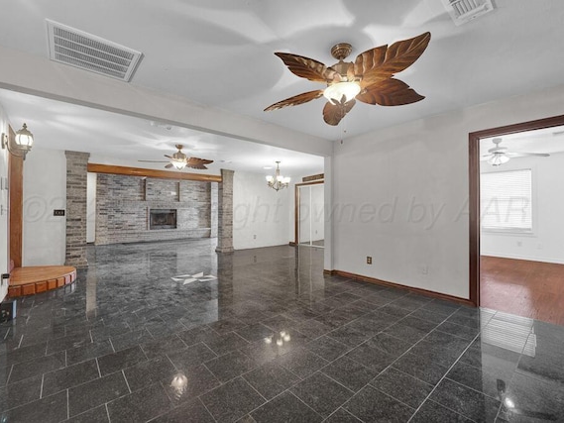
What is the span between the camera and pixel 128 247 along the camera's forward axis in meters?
8.52

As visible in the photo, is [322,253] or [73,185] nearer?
[73,185]

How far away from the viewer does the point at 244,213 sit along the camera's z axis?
28.8ft

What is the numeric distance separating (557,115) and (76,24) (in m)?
4.50

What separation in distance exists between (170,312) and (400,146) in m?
3.94

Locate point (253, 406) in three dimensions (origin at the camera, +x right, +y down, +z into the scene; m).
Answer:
(-0.18, 1.21, 1.62)

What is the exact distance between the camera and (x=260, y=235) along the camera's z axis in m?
9.13

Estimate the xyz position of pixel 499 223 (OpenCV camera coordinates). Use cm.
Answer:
(548, 30, 687)

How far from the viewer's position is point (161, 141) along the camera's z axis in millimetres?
4860

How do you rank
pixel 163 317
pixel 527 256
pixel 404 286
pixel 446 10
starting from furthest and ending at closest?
pixel 527 256 > pixel 404 286 > pixel 163 317 > pixel 446 10

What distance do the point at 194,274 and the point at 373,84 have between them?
4.33 m

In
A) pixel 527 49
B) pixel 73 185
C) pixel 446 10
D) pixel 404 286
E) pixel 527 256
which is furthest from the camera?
pixel 527 256

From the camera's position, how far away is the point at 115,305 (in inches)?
129

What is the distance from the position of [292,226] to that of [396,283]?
19.1 ft

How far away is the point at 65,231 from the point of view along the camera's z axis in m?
5.29

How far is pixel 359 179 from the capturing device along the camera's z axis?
4.61 meters

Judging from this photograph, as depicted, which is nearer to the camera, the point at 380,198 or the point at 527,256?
the point at 380,198

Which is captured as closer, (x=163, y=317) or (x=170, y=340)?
(x=170, y=340)

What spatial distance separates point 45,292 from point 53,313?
104 centimetres

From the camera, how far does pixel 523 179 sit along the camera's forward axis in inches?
254

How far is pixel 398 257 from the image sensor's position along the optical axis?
162 inches

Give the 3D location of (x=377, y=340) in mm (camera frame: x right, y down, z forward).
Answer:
(885, 1204, 2494)

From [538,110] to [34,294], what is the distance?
678 centimetres
